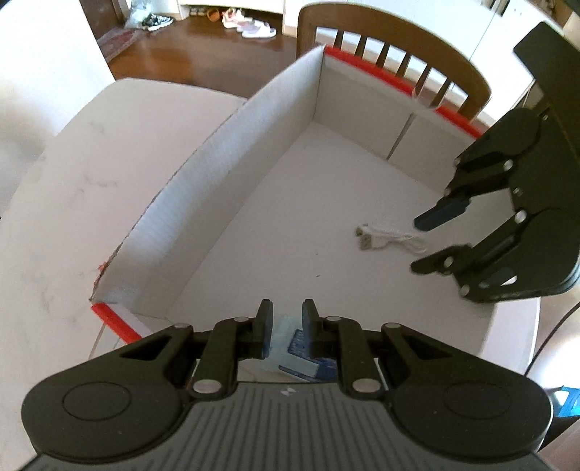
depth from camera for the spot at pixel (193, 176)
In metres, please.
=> 0.168 metres
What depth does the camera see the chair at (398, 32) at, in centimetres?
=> 41.0 centimetres
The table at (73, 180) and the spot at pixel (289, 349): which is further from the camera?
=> the table at (73, 180)
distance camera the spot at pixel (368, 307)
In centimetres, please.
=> 23.8 centimetres
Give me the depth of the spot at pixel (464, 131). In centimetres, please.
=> 19.3 centimetres
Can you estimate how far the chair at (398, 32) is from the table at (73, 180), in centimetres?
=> 64.0 centimetres
